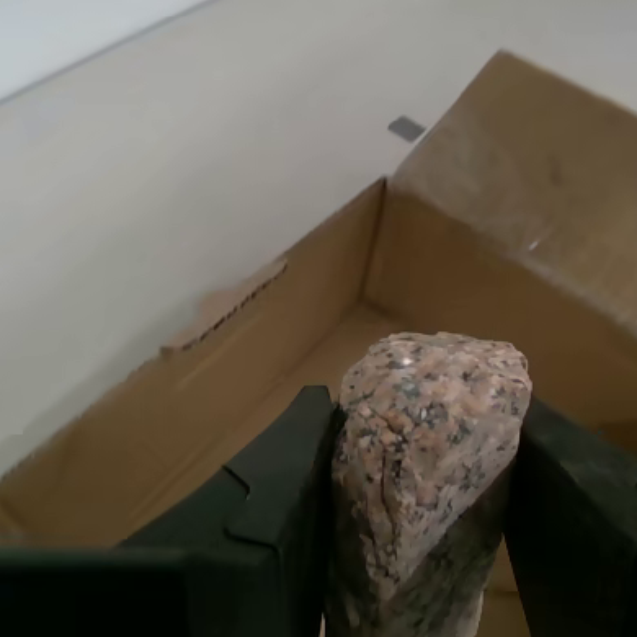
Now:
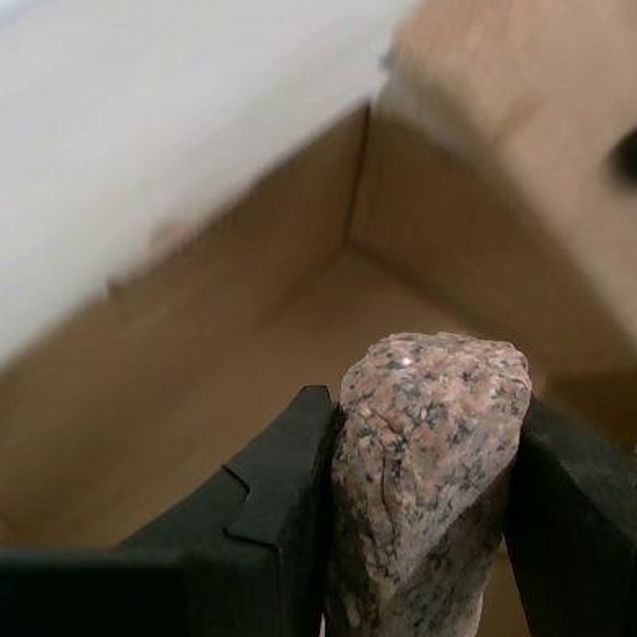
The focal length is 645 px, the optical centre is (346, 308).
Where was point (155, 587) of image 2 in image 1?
on the gripper
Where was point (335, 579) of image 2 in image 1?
on the gripper
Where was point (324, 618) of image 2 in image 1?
on the gripper
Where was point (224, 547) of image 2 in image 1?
on the gripper
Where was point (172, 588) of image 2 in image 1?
on the gripper
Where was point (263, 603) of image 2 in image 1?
on the gripper
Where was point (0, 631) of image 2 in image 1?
on the gripper
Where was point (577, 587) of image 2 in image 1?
on the gripper
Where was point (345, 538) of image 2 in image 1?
on the gripper
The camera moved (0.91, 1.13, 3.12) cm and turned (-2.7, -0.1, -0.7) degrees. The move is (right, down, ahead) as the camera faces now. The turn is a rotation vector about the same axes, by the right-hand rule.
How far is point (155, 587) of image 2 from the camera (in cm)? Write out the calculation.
In image 1: it moves with the camera, so can't triangulate
Depth by eye ≈ 3.5 cm
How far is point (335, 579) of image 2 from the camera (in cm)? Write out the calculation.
In image 1: it moves with the camera, so can't triangulate
Depth by eye ≈ 8.5 cm
